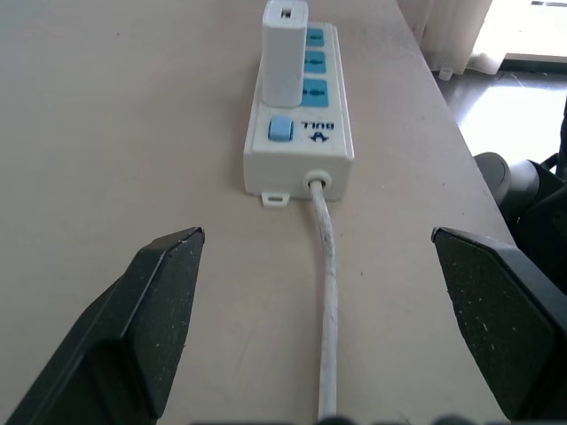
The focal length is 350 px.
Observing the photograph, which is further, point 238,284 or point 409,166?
point 409,166

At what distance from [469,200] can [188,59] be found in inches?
9.88

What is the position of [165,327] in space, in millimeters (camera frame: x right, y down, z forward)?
(-24, 24, 72)

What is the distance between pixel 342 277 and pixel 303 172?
0.057 meters

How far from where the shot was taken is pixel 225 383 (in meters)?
0.136

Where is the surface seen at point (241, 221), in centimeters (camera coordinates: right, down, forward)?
(-2.3, 0.5, 19.0)

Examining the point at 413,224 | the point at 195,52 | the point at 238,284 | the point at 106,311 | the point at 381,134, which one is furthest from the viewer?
the point at 195,52

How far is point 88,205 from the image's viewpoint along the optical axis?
0.194 metres

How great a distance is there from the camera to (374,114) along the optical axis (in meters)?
0.261

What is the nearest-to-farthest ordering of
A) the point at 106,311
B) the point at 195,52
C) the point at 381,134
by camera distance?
the point at 106,311 → the point at 381,134 → the point at 195,52

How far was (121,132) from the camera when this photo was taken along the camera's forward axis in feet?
0.772

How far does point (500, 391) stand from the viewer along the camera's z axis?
0.232 feet

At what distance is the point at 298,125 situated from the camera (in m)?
0.192

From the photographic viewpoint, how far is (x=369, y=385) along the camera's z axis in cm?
13.7

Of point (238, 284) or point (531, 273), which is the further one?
point (238, 284)

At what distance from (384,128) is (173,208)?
6.13 inches

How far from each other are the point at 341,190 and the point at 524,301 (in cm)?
13.2

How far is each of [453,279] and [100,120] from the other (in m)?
0.244

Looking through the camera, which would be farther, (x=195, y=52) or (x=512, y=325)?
(x=195, y=52)

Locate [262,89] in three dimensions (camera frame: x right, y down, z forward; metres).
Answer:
(-0.012, -0.070, 0.197)

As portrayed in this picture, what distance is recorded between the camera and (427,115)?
0.864 feet

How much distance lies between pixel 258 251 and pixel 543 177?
32.5cm

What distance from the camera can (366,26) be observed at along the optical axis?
1.196ft
